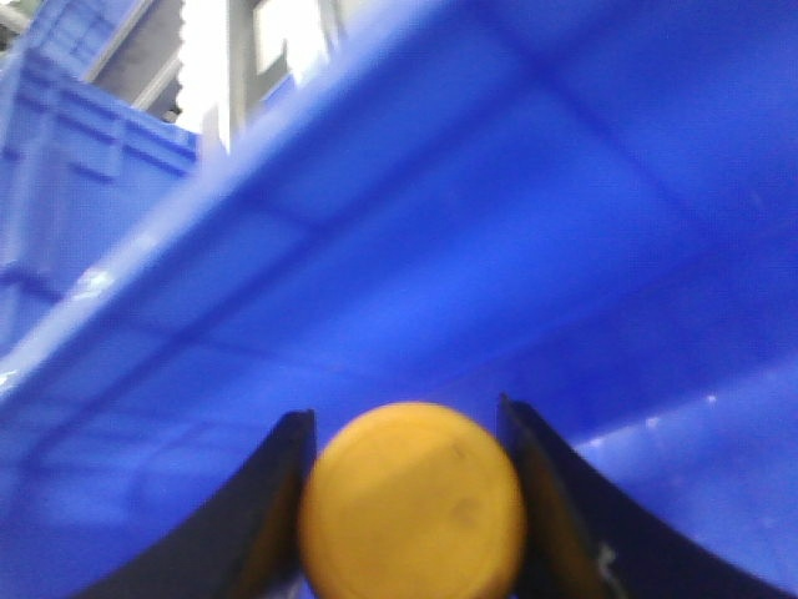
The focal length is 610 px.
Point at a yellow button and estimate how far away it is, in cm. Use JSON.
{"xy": [412, 511], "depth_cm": 9.0}
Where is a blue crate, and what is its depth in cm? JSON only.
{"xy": [536, 205], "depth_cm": 17.4}
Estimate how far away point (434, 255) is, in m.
0.19
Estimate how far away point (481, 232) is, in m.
0.18
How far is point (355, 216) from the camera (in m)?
0.17
